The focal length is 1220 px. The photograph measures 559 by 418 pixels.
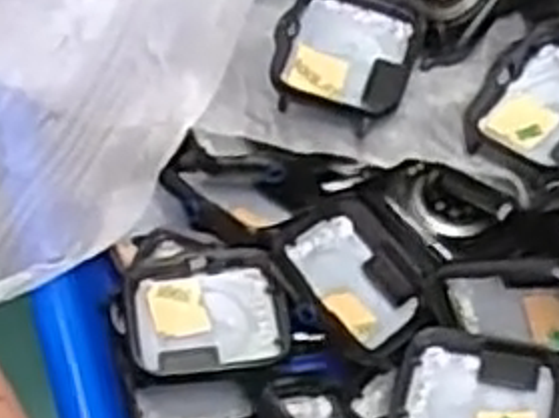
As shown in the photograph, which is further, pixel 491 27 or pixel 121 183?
pixel 491 27

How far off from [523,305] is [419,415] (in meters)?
0.042

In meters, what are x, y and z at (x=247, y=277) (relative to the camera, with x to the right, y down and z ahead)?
(-0.009, 0.019, 0.336)

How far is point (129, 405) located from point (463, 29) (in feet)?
0.474

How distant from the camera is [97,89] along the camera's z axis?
13.79 inches

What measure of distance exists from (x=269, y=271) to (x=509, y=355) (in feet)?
0.224

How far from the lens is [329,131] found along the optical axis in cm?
34.1

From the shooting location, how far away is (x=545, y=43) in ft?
1.161

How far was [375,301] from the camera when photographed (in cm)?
34.2

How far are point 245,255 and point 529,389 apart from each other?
3.31 inches

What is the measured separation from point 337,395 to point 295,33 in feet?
0.337

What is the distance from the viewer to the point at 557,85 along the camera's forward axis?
1.153 ft

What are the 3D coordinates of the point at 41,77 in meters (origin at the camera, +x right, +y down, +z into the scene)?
(-0.070, -0.039, 0.357)

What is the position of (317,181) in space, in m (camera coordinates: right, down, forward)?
(0.011, -0.008, 0.362)

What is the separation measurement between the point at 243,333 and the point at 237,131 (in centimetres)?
6.1

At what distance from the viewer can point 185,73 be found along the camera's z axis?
336mm

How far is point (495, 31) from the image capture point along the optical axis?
14.35 inches

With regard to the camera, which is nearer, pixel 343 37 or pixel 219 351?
pixel 219 351

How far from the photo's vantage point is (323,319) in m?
0.319

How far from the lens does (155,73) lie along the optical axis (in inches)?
13.35

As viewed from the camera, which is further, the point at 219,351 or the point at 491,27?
the point at 491,27
